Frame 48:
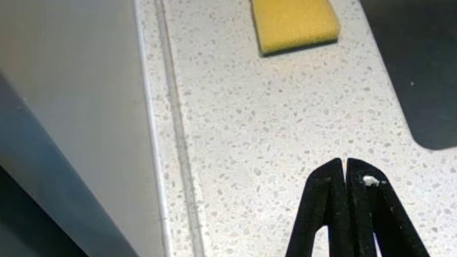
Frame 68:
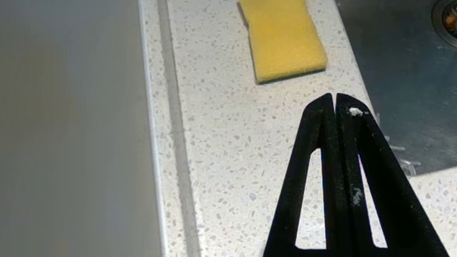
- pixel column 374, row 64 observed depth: 0.65 metres.
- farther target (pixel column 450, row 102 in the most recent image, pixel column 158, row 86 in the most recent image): Pixel column 450, row 102 in the most recent image.
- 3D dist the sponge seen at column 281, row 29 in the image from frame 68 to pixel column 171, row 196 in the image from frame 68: 0.17 metres.
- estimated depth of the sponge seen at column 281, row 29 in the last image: 0.39 metres.
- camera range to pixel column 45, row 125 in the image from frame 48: 0.17 metres.
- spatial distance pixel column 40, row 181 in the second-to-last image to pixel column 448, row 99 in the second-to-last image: 0.58 metres.
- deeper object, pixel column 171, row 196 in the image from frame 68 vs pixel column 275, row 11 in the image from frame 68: Pixel column 275, row 11 in the image from frame 68.
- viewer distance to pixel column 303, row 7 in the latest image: 0.40 metres.
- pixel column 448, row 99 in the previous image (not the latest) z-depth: 0.66 metres.
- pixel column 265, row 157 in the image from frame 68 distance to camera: 0.37 metres.
